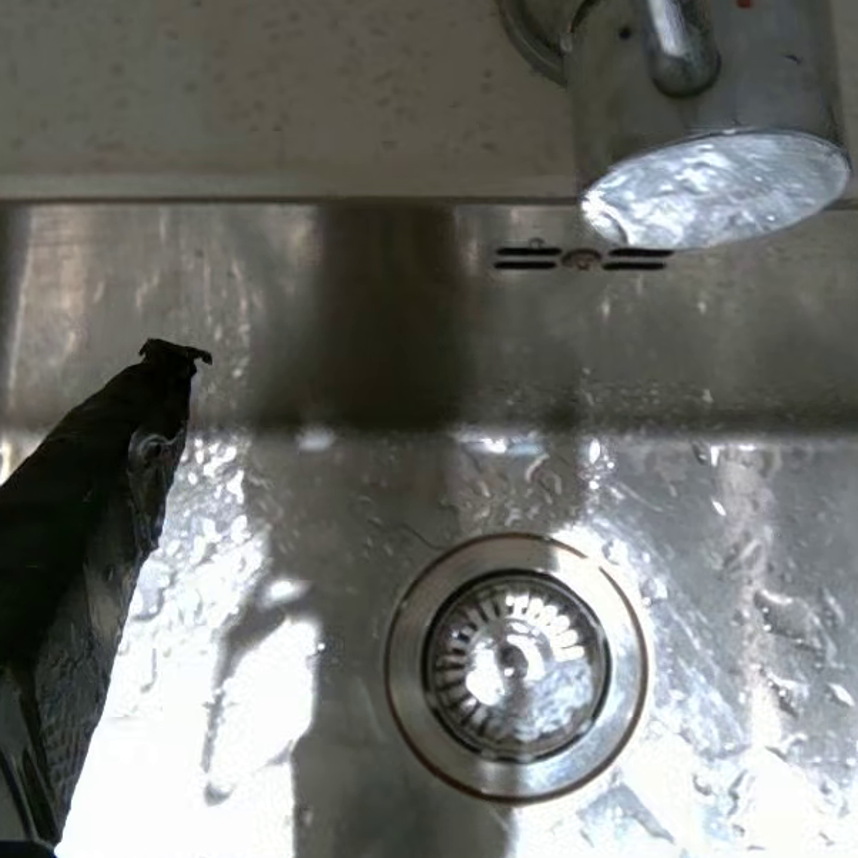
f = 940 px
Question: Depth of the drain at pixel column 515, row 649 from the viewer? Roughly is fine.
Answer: 41cm

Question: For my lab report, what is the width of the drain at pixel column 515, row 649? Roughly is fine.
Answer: 11cm

